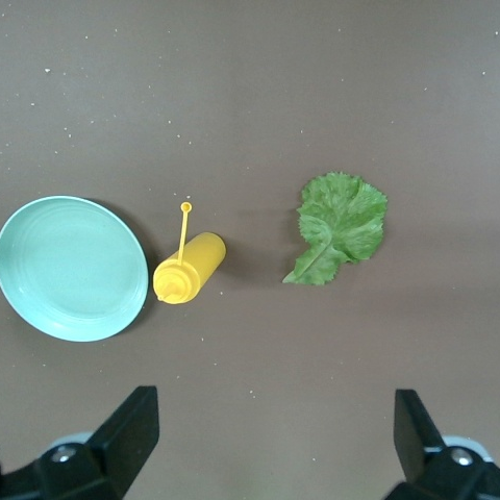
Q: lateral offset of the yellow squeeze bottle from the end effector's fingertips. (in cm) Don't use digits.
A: left: eleven centimetres
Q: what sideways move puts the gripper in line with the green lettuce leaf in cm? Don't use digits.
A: right: six centimetres
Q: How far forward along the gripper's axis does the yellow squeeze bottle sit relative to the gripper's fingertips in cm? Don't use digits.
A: twenty-three centimetres
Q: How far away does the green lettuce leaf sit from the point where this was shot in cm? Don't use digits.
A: fifty-two centimetres
